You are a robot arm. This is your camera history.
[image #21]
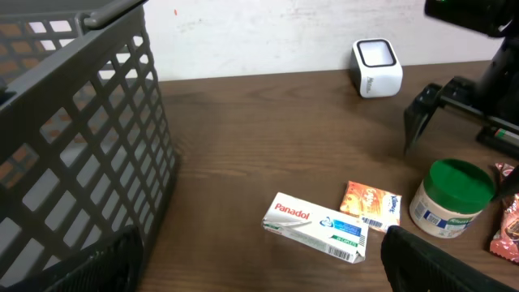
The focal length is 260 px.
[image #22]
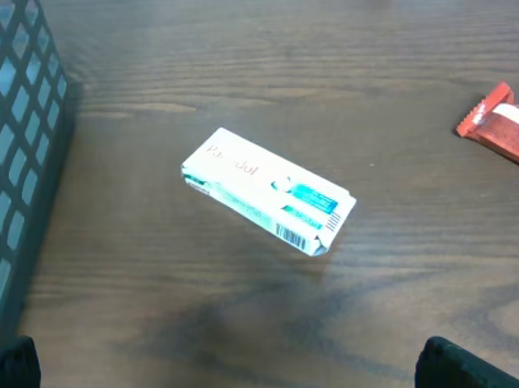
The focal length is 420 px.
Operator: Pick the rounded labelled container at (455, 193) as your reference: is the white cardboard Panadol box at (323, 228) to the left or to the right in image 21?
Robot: Left
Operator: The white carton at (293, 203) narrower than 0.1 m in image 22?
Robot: Yes
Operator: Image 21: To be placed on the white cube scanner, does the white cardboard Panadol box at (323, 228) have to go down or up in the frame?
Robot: Up
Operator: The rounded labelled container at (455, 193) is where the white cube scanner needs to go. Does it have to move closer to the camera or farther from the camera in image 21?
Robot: Closer
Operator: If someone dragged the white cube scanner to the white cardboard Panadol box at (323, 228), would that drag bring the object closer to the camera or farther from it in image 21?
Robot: Closer
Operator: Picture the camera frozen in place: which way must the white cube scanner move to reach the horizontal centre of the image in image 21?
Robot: Left
